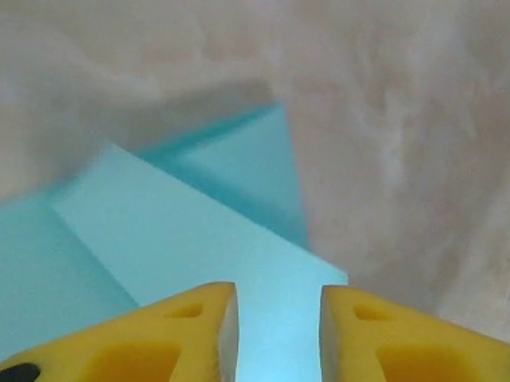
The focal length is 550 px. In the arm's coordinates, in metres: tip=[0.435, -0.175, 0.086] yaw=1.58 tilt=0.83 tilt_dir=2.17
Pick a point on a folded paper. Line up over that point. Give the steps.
Folded paper: pixel (189, 219)
Going straight down, the gripper lands at: (116, 239)
Gap right in the picture ~ 0.020 m
Gap up in the picture ~ 0.003 m
Picture right, in the arm's axes = (cos(yaw), sin(yaw)) = (cos(1.58), sin(1.58)) = (-0.009, 1.000)
Picture up, in the arm's axes = (-sin(yaw), cos(yaw)) = (-1.000, -0.009)
Move = gap right * picture right + gap up * picture up = 0.020 * (-0.009, 1.000) + 0.003 * (-1.000, -0.009) = (-0.003, 0.020) m
New position = tip + move = (0.435, -0.175) + (-0.003, 0.020) = (0.432, -0.155) m
Length of the move = sqrt((-0.003)**2 + 0.020**2) = 0.02022 m
Lined up to begin with (within 0.02 m)? 0.02022 >= 0.02, so no
